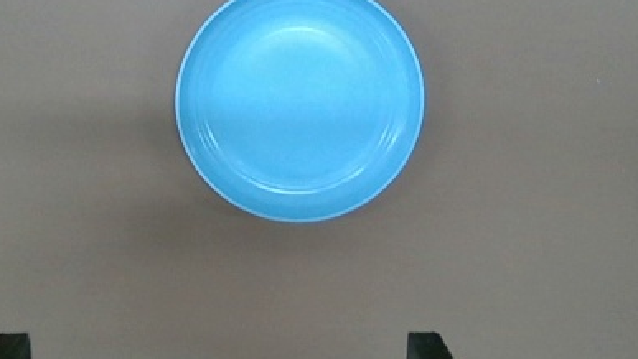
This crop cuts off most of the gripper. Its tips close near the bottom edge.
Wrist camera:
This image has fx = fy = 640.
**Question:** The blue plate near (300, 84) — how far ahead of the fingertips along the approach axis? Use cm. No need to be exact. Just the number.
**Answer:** 36

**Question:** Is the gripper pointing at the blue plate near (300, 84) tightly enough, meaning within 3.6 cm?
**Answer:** no

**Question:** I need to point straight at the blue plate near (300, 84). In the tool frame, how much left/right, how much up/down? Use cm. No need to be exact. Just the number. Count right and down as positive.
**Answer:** [4, -5]

